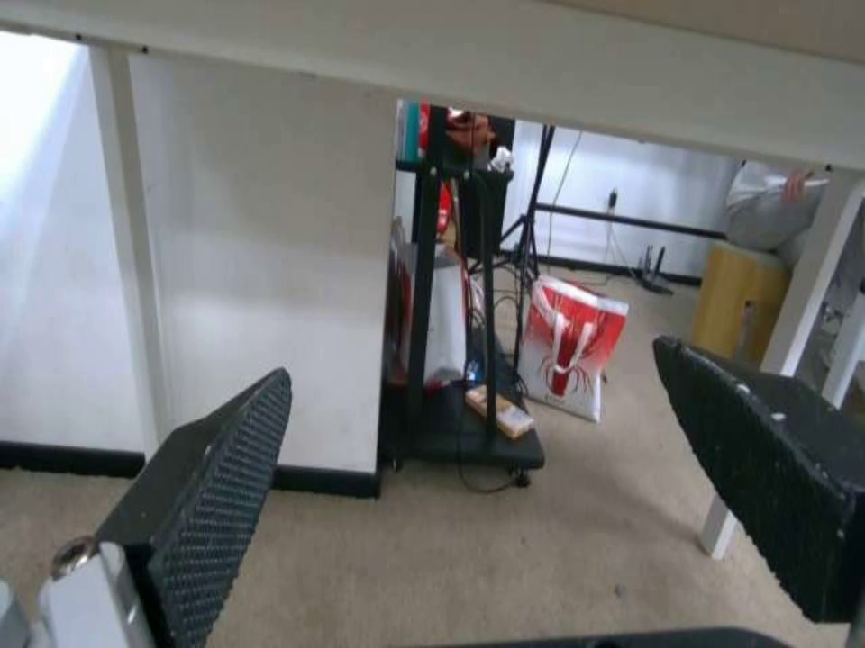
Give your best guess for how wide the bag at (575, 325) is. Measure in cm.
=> About 26cm across.
